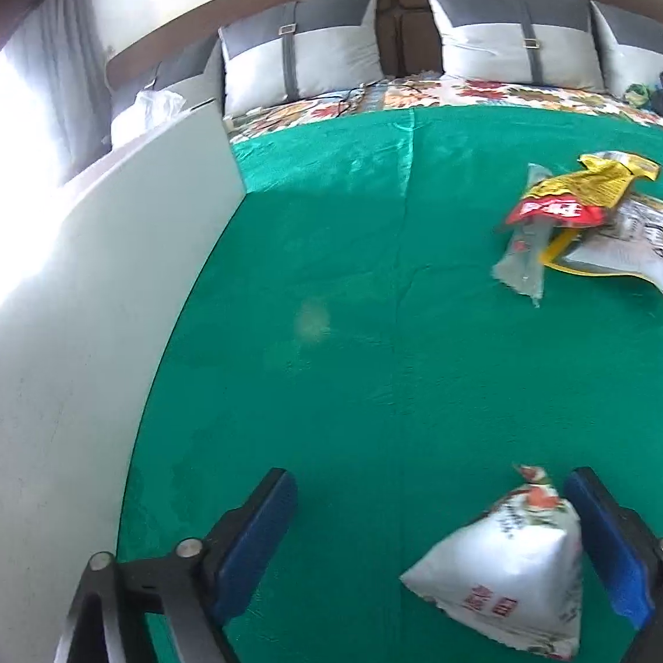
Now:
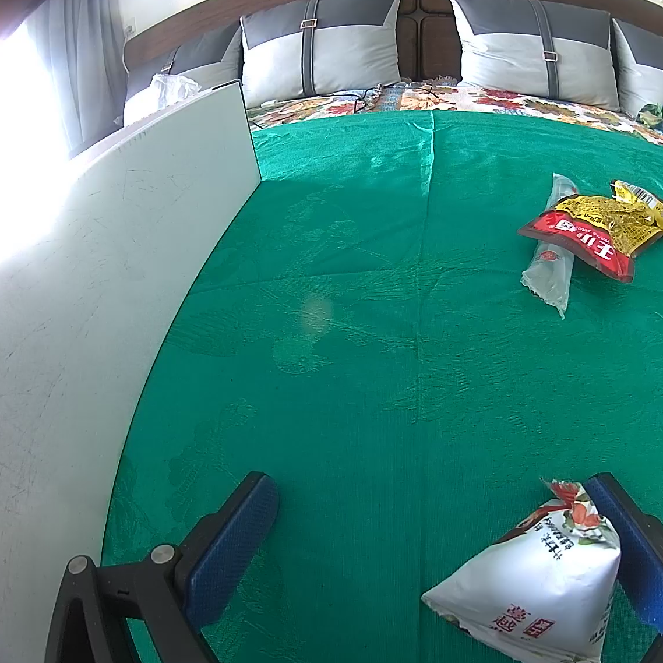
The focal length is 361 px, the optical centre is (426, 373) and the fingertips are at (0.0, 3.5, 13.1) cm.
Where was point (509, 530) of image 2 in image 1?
[478, 515]
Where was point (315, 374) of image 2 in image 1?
[301, 377]
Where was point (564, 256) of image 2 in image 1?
[537, 245]
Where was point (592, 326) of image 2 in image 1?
[566, 313]
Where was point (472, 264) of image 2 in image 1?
[447, 261]
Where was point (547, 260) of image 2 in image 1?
[520, 251]
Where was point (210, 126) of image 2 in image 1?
[190, 149]
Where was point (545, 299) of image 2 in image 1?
[518, 290]
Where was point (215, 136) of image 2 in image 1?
[196, 157]
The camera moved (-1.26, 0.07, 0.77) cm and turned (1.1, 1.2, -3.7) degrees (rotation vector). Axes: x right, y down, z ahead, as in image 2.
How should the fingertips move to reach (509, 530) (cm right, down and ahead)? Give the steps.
Match in image 1: (478, 515)
Lens distortion: too large to triangulate
Estimated depth ≈ 10.4 cm
Right of the camera ≈ 2.6 cm
Down from the camera ≈ 4.9 cm
Offset = (right, down, depth) − fingertips = (2.6, 4.9, 10.4) − (0.0, 3.5, 13.1) = (2.6, 1.4, -2.7) cm
Between the fingers? maybe
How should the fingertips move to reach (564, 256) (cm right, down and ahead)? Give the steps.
Match in image 1: (537, 245)
Lens distortion: too large to triangulate
Estimated depth ≈ 16.1 cm
Right of the camera ≈ 6.7 cm
Down from the camera ≈ -5.8 cm
Offset = (right, down, depth) − fingertips = (6.7, -5.8, 16.1) − (0.0, 3.5, 13.1) = (6.7, -9.3, 3.0) cm
Between the fingers? no
